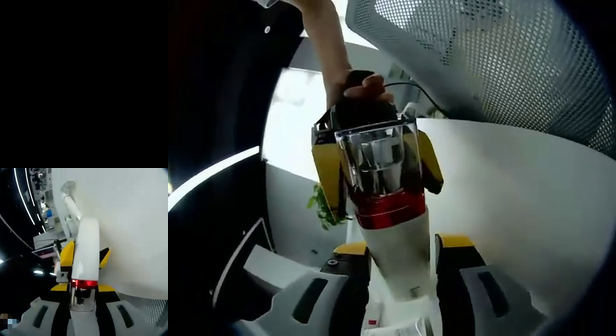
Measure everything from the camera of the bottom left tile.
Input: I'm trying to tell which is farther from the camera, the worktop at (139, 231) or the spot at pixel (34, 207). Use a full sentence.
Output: In terms of distance to the camera, between the worktop at (139, 231) and the spot at pixel (34, 207) the larger belongs to the spot at pixel (34, 207).
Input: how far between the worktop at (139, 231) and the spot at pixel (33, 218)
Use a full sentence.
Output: The worktop at (139, 231) and the spot at pixel (33, 218) are 590.6 centimetres apart.
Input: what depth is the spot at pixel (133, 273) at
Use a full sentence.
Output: The range from the camera to the spot at pixel (133, 273) is 10.1 centimetres.
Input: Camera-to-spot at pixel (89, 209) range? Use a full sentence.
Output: The distance between the camera and the spot at pixel (89, 209) comes out to 16.4 centimetres.
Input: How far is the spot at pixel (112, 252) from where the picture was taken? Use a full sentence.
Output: The picture puts the spot at pixel (112, 252) at a depth of 14.4 centimetres.
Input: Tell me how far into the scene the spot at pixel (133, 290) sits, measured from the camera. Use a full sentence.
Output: Looking through the camera, the spot at pixel (133, 290) is about 10.6 centimetres away.
